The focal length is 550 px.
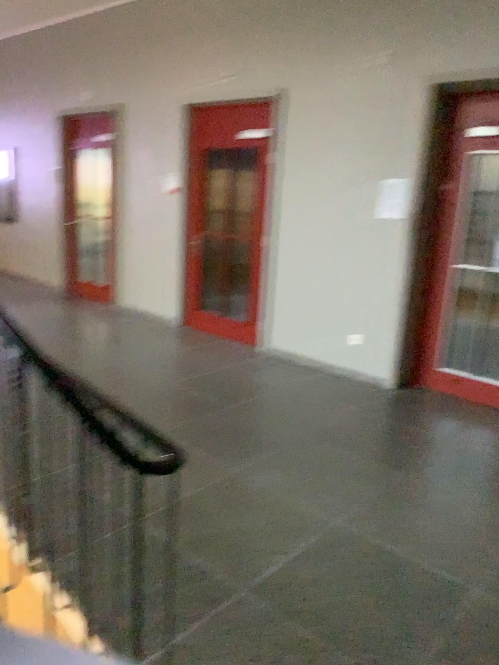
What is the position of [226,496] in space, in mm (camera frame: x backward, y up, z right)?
(-2795, -869, -114)

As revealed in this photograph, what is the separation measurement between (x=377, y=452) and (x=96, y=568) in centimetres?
187

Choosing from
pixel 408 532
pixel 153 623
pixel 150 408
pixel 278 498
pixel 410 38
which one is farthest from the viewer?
pixel 410 38

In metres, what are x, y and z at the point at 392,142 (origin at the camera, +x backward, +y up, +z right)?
(-4.45, 1.47, 1.16)

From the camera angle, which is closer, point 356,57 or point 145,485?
point 145,485

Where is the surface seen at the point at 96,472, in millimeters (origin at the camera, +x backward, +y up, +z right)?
(-2824, -758, -782)

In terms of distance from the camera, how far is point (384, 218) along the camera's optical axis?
4.58 m

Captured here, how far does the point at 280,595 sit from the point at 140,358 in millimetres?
3065

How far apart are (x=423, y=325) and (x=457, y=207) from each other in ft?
3.18

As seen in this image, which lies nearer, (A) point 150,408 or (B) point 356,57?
(A) point 150,408

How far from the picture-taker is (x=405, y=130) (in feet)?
14.3

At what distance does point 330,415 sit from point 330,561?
1.61 meters

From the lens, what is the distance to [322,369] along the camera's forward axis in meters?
4.98

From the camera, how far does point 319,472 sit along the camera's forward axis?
310 cm

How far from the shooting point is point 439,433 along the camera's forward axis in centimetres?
371

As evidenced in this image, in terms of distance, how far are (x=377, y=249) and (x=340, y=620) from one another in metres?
3.25

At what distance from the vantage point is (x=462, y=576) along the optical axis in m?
2.31

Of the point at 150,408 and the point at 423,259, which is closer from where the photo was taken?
the point at 150,408

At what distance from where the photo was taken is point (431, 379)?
461 cm

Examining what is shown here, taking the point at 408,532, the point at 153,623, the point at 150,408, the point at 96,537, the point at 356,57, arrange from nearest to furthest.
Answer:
the point at 153,623, the point at 96,537, the point at 408,532, the point at 150,408, the point at 356,57

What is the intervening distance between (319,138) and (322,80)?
47 centimetres

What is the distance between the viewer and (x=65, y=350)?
4.81 metres

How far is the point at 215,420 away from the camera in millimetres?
3686
